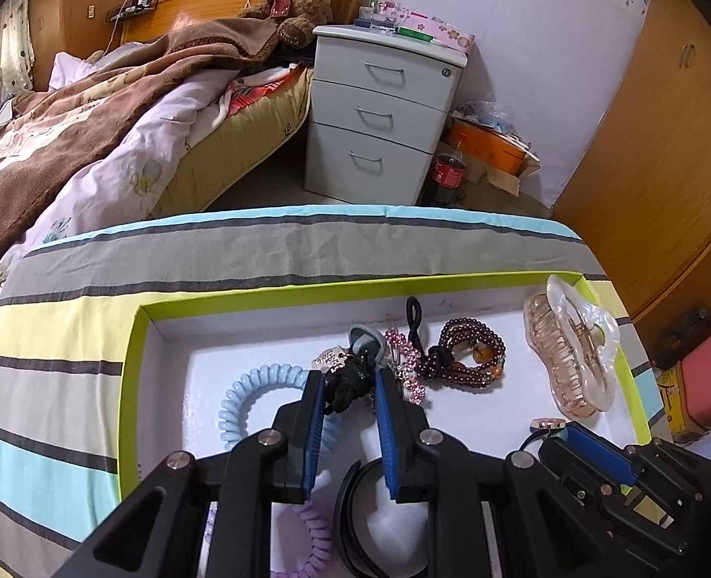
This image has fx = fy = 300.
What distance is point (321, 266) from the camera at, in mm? 182 mm
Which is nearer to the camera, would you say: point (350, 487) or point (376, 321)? point (350, 487)
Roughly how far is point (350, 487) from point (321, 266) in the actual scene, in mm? 124 mm
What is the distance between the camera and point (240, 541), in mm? 39 mm
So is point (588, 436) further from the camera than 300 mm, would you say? nope
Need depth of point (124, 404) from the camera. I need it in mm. 86 mm
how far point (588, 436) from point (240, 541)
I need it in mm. 168 mm
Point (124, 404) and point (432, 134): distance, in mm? 861 mm
